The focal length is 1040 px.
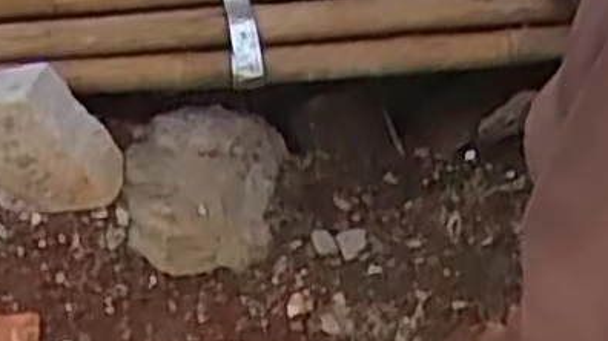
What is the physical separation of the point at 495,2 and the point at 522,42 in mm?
87

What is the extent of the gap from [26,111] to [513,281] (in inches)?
28.99

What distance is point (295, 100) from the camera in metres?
1.71

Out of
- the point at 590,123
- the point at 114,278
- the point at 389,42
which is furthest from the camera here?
the point at 389,42

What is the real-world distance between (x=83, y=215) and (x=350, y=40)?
1.603 ft

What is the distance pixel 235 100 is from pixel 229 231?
0.28 m

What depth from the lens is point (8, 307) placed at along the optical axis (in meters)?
1.43

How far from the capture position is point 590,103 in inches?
12.16

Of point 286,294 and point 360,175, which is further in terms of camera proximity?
point 360,175

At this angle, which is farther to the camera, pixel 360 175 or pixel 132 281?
pixel 360 175

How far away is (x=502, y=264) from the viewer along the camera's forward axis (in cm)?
153.7

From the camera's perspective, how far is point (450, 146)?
5.850 feet

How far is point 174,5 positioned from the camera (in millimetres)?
1610

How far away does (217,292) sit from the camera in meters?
1.48

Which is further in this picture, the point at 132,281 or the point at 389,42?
the point at 389,42

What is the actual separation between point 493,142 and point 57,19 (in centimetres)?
73.3

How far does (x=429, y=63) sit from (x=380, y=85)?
0.519 ft

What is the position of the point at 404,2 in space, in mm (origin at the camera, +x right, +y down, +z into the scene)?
(156, -263, 1635)

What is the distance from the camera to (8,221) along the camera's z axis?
58.73 inches

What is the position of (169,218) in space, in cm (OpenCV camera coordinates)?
(-19.5, 7.0, 149.4)

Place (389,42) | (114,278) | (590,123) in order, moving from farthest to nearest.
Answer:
(389,42)
(114,278)
(590,123)

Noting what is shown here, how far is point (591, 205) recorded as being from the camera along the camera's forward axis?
0.31 meters

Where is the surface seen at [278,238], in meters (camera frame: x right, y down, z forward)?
(-0.038, 0.102, 1.543)
